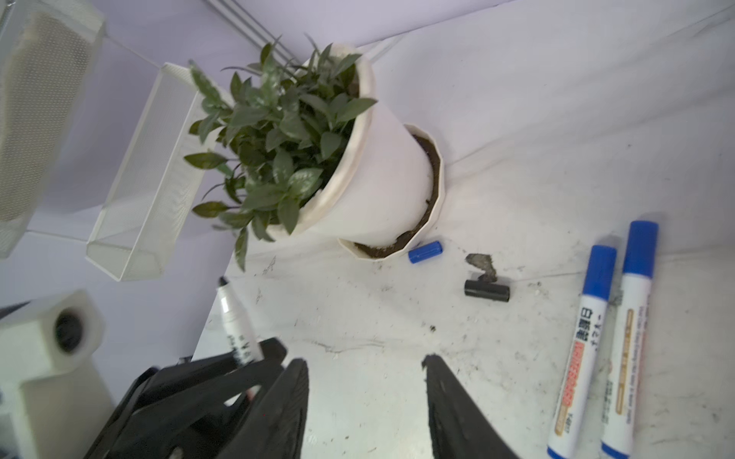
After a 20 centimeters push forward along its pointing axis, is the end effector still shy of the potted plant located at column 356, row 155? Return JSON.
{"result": false}

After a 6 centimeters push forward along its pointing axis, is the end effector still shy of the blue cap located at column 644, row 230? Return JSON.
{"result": true}

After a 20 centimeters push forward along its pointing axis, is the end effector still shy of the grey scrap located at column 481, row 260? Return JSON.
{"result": false}

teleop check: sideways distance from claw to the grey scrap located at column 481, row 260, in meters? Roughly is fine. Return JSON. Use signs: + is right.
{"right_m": 0.11}

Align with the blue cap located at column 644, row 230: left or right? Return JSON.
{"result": "right"}

